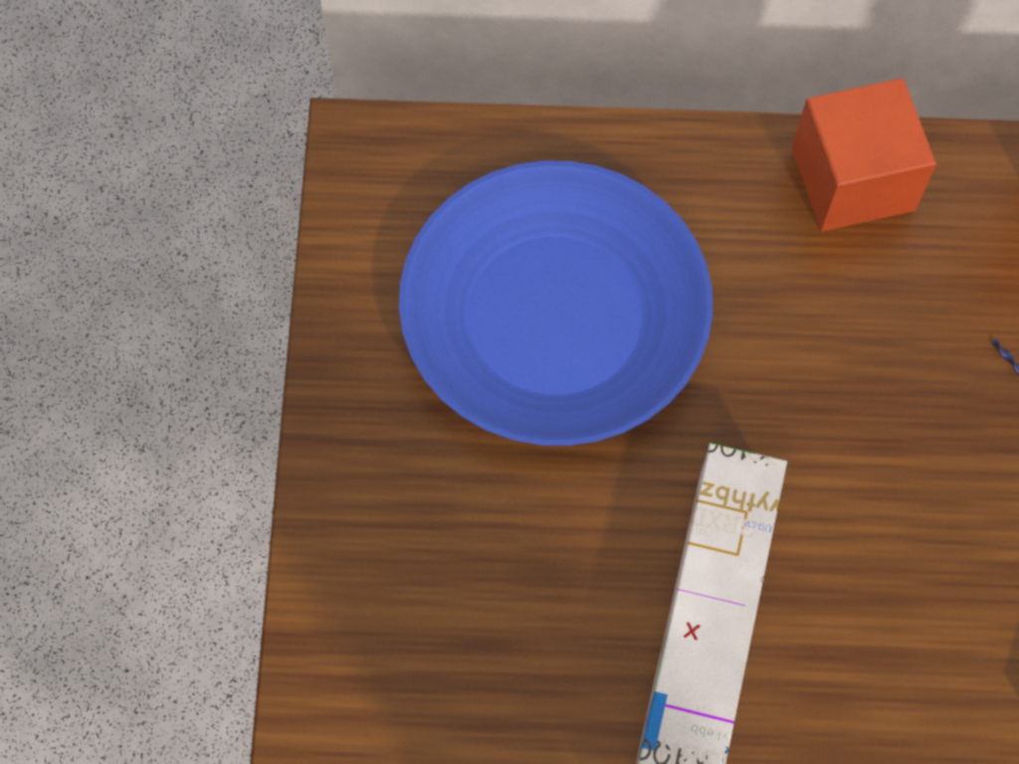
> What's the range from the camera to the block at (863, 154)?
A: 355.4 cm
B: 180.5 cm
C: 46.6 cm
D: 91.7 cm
D
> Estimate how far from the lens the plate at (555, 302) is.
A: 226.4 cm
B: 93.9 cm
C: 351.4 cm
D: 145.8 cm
B
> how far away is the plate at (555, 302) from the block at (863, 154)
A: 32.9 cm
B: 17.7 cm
B
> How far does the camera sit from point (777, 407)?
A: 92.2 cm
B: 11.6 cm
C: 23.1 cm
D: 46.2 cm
A
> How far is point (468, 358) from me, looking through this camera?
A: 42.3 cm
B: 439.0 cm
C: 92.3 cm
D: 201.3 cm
C
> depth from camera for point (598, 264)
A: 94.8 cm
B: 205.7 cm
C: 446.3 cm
A
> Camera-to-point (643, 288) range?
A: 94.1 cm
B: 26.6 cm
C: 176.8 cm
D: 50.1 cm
A
